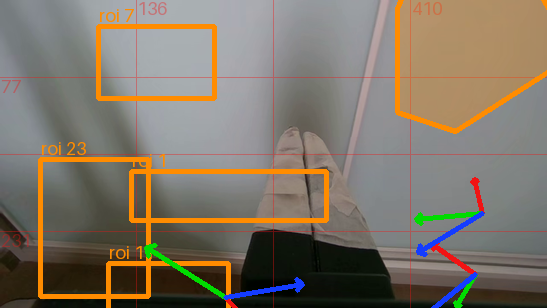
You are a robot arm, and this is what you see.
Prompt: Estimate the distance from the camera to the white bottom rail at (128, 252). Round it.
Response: The camera sees the white bottom rail at (128, 252) at a depth of 79 centimeters.

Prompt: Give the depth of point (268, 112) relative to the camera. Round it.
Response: The distance from the camera to point (268, 112) is 51 centimeters.

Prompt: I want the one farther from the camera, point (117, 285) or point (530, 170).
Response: Comparing point (530, 170) and point (117, 285), the more distant object is point (117, 285).

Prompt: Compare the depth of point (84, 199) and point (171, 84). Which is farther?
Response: In this photo, of point (84, 199) and point (171, 84), the more distant one is point (84, 199).

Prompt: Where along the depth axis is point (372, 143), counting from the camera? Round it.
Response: Point (372, 143) lies at roughly 55 centimeters from the camera.

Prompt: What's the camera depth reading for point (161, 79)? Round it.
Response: Point (161, 79) is at a depth of 48 centimeters.

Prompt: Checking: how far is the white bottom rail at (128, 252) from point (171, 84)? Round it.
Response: From the white bottom rail at (128, 252) to point (171, 84) it is 57 centimeters.

